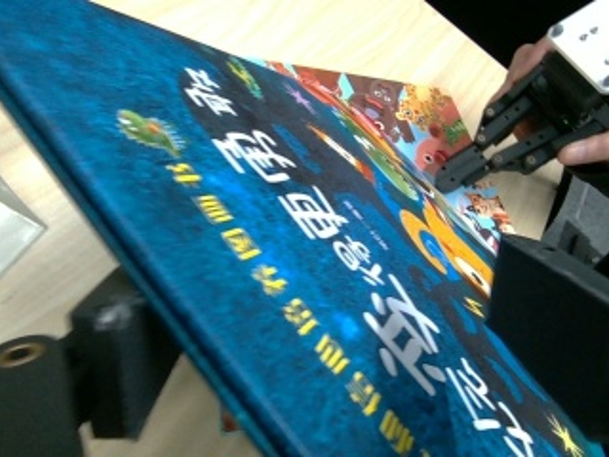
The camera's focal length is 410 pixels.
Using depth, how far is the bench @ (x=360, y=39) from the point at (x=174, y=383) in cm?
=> ~39.2cm
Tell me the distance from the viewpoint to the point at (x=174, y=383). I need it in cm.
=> ~23.1cm
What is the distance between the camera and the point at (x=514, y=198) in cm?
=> ~41.7cm
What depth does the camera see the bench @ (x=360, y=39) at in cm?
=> ~45.1cm
